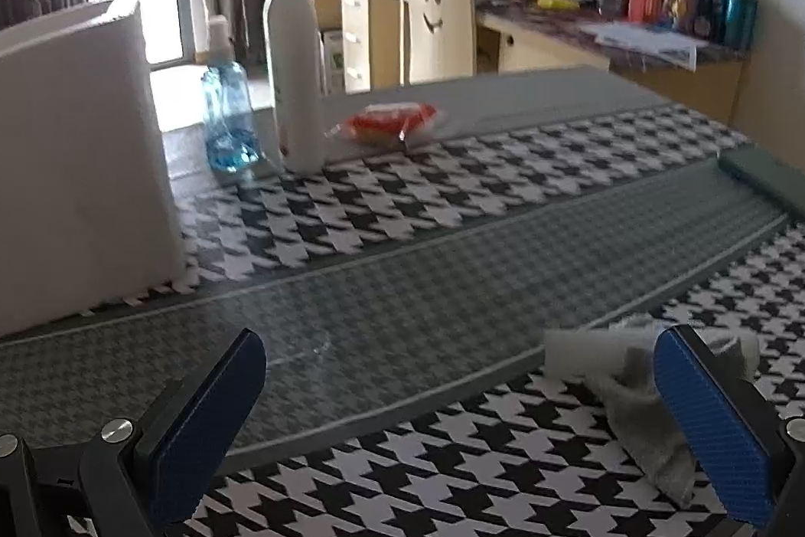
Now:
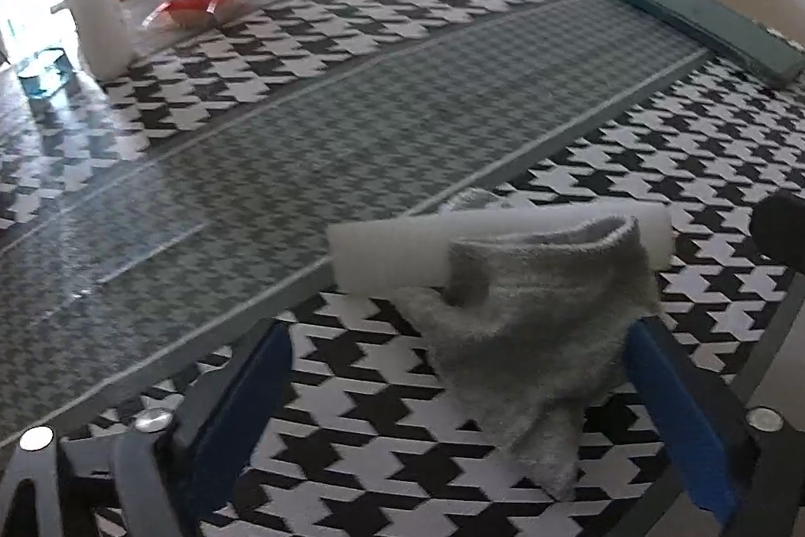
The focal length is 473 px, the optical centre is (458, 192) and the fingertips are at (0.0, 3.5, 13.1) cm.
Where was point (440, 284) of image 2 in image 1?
[616, 373]
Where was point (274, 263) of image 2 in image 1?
[490, 350]
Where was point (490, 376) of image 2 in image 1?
[645, 429]
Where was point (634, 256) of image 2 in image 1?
[737, 360]
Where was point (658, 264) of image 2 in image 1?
[750, 370]
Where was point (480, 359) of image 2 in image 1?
[640, 418]
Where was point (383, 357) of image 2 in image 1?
[572, 418]
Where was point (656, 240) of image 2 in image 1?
[751, 352]
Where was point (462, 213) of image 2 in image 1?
[630, 329]
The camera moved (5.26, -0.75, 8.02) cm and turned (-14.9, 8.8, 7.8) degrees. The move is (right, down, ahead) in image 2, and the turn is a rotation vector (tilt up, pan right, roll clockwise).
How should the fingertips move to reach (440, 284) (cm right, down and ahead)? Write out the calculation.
Match in image 1: (616, 373)
Lens distortion: too large to triangulate
Estimated depth ≈ 13.1 cm
Right of the camera = (x - centre x) · depth / focal length = (440 - 458) · 13.1 / 473 = -0.5 cm
Down from the camera = (y - centre y) · depth / focal length = (284 - 192) · 13.1 / 473 = 2.5 cm
Offset = (right, down, depth) - fingertips = (-0.5, 2.5, 13.1) - (0.0, 3.5, 13.1) = (-0.5, -1.0, 0.0) cm
Between the fingers? yes
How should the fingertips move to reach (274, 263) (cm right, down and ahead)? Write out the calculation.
Match in image 1: (490, 350)
Lens distortion: too large to triangulate
Estimated depth ≈ 15.8 cm
Right of the camera ≈ -6.6 cm
Down from the camera ≈ 2.5 cm
Offset = (right, down, depth) - fingertips = (-6.6, 2.5, 15.8) - (0.0, 3.5, 13.1) = (-6.6, -1.0, 2.7) cm
Between the fingers? no
